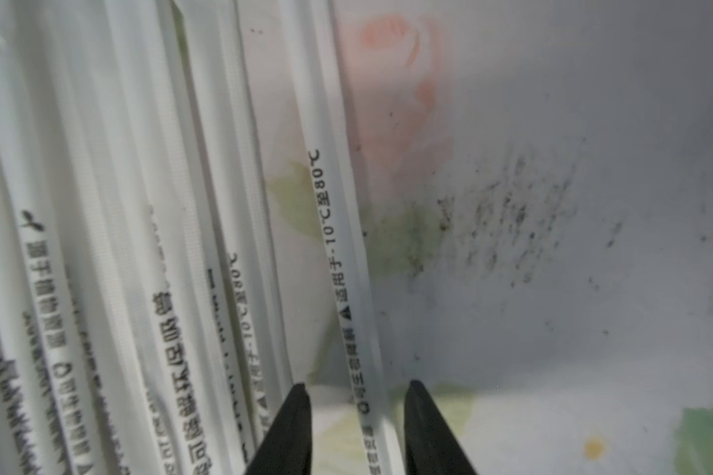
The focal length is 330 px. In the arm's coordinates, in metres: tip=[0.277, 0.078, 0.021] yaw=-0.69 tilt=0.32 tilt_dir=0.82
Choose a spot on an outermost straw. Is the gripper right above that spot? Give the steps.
Outermost straw: pixel (345, 300)
Spot straight below the gripper: (347, 372)
Offset right in the image ~ -0.001 m
Offset up in the image ~ 0.023 m
Image right, in the arm's axes = (cos(yaw), sin(yaw)) = (cos(-0.69), sin(-0.69)) = (0.771, -0.637)
Image up, in the arm's axes = (-sin(yaw), cos(yaw)) = (0.637, 0.771)
Move = offset right * image right + offset up * image up = -0.001 * (0.771, -0.637) + 0.023 * (0.637, 0.771) = (0.014, 0.018) m
Goal = tip + move = (0.277, 0.078) + (0.014, 0.018) = (0.291, 0.096) m
Distance to move = sqrt(0.014**2 + 0.018**2) = 0.023 m
Lined up (within 0.02 m)? 0.023 >= 0.02, so no
